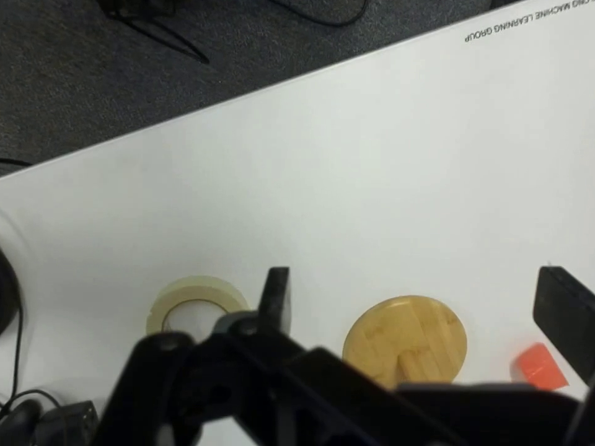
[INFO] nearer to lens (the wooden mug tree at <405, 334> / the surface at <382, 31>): The wooden mug tree at <405, 334>
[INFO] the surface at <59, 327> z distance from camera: 546 millimeters
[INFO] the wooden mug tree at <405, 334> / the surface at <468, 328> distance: 90 millimeters
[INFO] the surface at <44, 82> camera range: 1176 millimeters
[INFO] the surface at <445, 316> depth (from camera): 567 millimeters
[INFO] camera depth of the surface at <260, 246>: 530 millimeters
